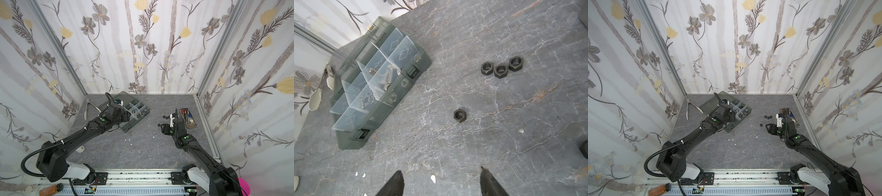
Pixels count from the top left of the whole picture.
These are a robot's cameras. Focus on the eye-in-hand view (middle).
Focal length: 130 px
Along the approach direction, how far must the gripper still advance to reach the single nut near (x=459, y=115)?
0.142 m
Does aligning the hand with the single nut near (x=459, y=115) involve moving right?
Yes
